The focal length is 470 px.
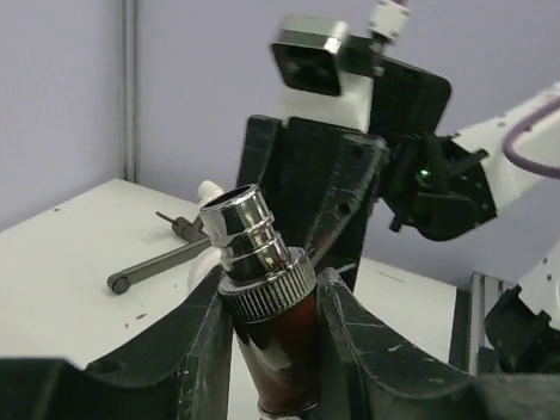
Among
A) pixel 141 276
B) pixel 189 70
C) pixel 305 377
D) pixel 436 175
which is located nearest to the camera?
pixel 305 377

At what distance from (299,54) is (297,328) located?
185 mm

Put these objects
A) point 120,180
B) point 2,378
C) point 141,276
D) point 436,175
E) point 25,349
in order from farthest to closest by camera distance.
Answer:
point 120,180, point 141,276, point 25,349, point 436,175, point 2,378

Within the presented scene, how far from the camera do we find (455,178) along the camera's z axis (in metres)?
0.358

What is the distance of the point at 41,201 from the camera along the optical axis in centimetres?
81.9

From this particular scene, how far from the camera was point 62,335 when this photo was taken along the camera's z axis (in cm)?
55.9

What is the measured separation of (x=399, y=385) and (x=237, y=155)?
86.6 cm

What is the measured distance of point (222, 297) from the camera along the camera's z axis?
0.117m

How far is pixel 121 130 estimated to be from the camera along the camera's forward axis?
96.9cm

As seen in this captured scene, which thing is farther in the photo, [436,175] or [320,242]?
[436,175]

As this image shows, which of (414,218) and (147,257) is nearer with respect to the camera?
(414,218)

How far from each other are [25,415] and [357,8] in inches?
31.06

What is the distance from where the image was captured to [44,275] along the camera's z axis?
66.0 centimetres

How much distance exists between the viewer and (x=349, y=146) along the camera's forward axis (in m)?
0.266

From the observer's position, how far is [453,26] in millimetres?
694

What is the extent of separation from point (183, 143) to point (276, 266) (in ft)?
2.840

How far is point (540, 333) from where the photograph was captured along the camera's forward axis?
458mm

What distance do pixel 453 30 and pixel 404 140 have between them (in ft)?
1.459

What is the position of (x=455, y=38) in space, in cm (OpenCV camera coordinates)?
(26.0, -25.4, 69.8)

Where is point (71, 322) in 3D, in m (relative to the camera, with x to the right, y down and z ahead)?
(-0.266, 0.144, 0.583)

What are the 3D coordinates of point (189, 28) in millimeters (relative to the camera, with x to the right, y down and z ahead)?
(-166, -333, 856)

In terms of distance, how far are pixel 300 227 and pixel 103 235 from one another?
1.957 ft
